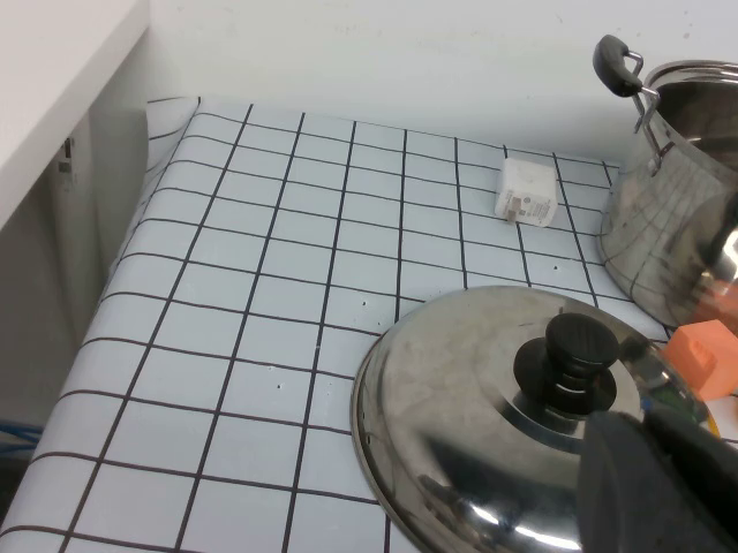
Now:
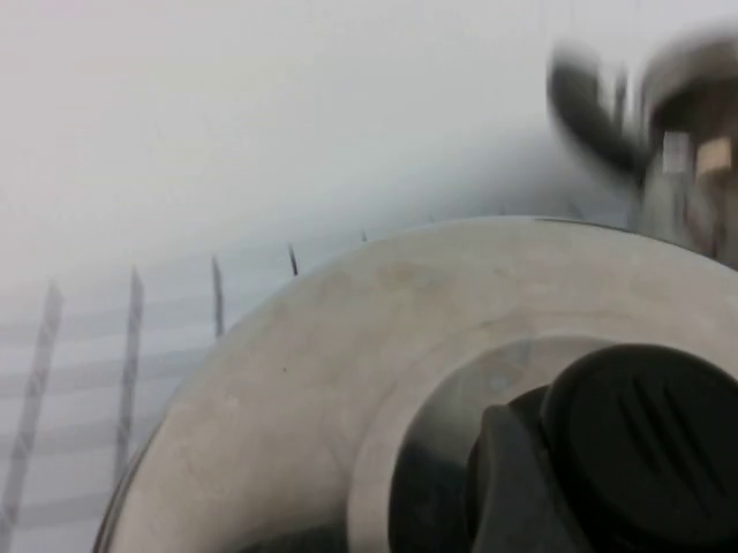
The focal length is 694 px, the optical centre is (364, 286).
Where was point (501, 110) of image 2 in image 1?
[582, 47]
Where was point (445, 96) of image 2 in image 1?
[546, 26]
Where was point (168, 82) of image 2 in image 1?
out of view
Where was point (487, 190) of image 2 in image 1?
[555, 106]
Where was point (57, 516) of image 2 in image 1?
[235, 206]
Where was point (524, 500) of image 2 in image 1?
on the gripper
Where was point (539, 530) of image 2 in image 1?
on the gripper
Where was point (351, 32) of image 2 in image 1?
out of view
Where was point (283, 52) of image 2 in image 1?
out of view
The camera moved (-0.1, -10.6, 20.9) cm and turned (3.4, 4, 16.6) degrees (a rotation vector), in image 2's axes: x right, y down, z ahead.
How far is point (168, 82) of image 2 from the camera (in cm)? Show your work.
Match in image 1: out of view, so can't triangulate
Depth ≈ 41.6 cm
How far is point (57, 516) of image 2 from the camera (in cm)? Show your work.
Match in image 1: (235, 206)
Lens distortion: small
With the camera's turn undone = (235, 206) rotated by (-3.4, -4, -16.6) degrees = (173, 294)
Disparity in y = 294 - 516 = -222 px
Pixels from centre = 294 - 286 = 8 px
Depth = (focal length · move down - pixels from centre · move ahead) / disparity = (694 · (-10.6) - 8 · 20.9) / (-222) = (-7356.4 - 167.2) / (-222) = -7523.6 / (-222) = 33.9 cm
